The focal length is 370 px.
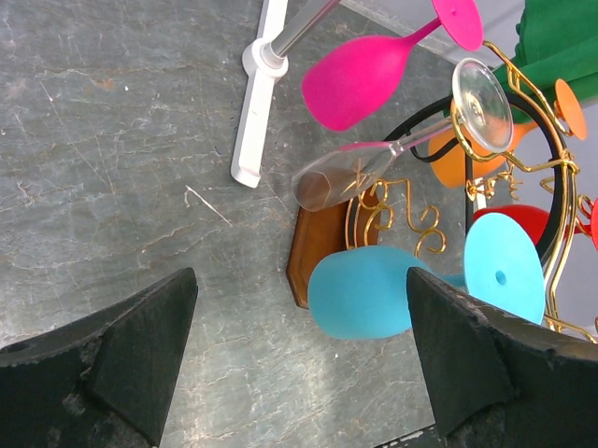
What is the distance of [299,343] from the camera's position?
45.0 cm

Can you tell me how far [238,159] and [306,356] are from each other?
253mm

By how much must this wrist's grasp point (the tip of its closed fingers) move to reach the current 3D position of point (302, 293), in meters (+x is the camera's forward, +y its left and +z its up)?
(0.308, 0.001, -0.069)

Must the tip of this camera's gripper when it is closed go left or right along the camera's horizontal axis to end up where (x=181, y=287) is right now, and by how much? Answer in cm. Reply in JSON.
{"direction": "left", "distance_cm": 4.2}

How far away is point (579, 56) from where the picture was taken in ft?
1.433

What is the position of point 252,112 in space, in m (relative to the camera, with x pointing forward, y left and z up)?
(0.450, 0.064, 0.137)

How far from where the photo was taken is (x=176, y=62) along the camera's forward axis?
43.2 cm

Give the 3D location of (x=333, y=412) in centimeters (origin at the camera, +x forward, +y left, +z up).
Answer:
(45.6, -3.6, -23.8)

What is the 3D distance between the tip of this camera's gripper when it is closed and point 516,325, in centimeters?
8.3

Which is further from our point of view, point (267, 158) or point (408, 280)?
point (267, 158)

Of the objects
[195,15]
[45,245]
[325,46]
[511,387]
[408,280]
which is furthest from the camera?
[325,46]

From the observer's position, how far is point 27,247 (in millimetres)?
316

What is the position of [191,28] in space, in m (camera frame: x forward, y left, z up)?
(0.452, 0.142, 0.244)

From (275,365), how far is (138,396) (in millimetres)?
348

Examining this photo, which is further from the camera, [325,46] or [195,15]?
[325,46]

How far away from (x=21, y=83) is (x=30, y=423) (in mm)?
388

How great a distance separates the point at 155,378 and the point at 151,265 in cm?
28.5

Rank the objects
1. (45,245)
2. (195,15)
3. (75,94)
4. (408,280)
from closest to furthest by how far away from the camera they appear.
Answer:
1. (408,280)
2. (45,245)
3. (75,94)
4. (195,15)

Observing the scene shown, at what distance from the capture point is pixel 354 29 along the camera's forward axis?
2.092ft

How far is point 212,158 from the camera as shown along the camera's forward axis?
17.08 inches

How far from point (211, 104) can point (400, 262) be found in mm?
309

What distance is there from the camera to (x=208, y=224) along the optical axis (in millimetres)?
414

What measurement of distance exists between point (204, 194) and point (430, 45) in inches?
24.37

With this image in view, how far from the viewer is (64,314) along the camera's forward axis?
1.053 feet

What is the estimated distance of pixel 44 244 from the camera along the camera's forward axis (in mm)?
323

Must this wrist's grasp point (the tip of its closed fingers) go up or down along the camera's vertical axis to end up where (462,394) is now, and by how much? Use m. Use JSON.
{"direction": "down", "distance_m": 0.025}
